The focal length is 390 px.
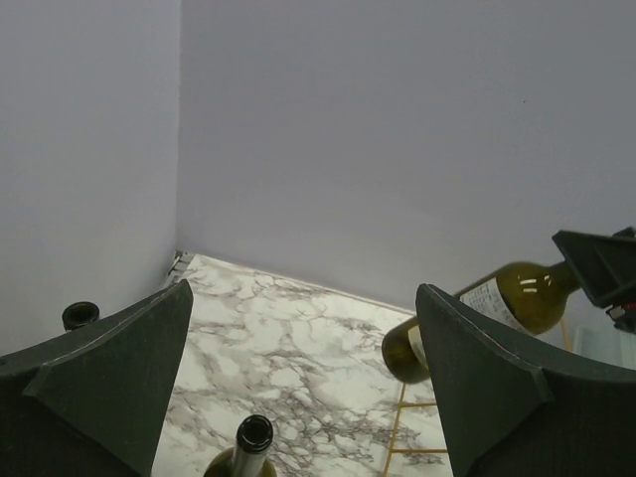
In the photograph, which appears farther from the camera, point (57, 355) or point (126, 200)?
point (126, 200)

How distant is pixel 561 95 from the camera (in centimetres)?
62.0

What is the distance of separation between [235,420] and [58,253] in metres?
0.349

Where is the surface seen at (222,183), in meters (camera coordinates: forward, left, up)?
(0.785, 0.200, 0.121)

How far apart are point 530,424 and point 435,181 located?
0.701m

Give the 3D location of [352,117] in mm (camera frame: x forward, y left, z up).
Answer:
(681, -54, 220)

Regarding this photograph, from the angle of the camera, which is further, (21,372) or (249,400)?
(249,400)

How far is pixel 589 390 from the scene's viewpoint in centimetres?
5.5

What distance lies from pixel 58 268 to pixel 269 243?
0.443 meters

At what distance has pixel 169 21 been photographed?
589 millimetres

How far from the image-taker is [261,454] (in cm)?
30.5

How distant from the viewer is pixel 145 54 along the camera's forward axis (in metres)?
0.548

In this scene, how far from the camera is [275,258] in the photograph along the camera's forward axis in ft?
2.879

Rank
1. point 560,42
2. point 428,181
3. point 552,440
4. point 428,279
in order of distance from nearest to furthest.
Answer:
point 552,440 → point 560,42 → point 428,181 → point 428,279

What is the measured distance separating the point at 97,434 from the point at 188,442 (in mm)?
550

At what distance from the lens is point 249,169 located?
2.496 feet

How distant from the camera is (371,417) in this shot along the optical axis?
663mm
